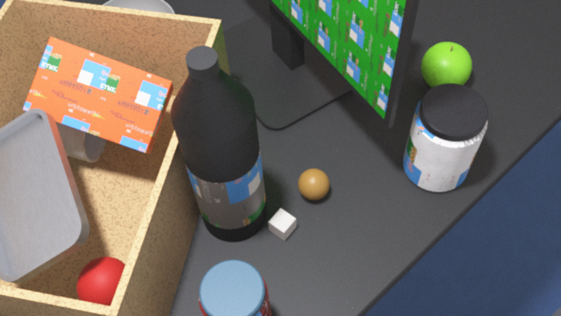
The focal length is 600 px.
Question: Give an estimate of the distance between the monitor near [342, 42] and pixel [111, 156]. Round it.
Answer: approximately 38 cm

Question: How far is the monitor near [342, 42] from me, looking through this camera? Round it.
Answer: approximately 72 cm

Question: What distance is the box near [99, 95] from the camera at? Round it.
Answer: approximately 75 cm

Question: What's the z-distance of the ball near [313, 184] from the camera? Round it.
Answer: approximately 79 cm

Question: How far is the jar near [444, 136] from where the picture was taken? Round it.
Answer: approximately 72 cm

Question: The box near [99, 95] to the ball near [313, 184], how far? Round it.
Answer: approximately 30 cm

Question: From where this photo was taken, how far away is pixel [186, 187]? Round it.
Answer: approximately 74 cm

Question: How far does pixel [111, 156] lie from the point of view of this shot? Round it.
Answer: approximately 87 cm

